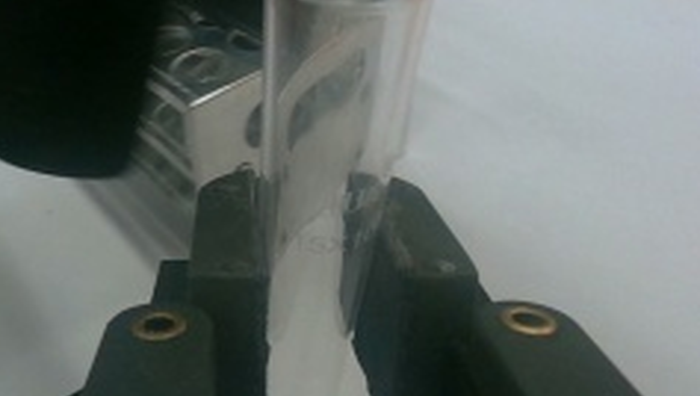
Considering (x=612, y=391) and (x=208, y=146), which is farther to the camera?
(x=208, y=146)

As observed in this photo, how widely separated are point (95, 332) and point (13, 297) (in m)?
0.041

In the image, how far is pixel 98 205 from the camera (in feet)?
0.876

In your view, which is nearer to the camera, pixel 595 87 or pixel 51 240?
pixel 51 240

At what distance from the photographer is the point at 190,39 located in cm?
21.9

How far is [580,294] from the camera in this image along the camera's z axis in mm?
235

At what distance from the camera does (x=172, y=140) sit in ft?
0.699

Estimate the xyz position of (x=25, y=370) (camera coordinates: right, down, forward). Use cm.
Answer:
(-11.2, 6.0, 20.6)

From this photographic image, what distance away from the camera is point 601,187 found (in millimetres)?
276

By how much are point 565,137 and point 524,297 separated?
0.096 meters

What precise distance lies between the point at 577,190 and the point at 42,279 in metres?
0.216

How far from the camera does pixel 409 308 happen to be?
0.076m

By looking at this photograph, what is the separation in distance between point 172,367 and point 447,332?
0.034 m

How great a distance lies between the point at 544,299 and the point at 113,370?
19.7 cm

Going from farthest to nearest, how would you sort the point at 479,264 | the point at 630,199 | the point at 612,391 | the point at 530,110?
1. the point at 530,110
2. the point at 630,199
3. the point at 479,264
4. the point at 612,391

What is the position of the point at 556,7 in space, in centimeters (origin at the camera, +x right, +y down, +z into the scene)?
(11.3, -10.6, 38.5)

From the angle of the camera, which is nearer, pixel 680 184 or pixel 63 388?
pixel 63 388

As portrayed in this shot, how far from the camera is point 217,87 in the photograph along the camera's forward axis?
199 millimetres

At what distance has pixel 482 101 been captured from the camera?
0.320 meters

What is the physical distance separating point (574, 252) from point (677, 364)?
5.2 centimetres

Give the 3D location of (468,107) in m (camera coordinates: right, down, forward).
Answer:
(0.054, -0.042, 0.316)

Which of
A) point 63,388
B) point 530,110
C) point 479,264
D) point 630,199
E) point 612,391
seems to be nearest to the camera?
point 612,391

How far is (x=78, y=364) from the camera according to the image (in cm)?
20.8
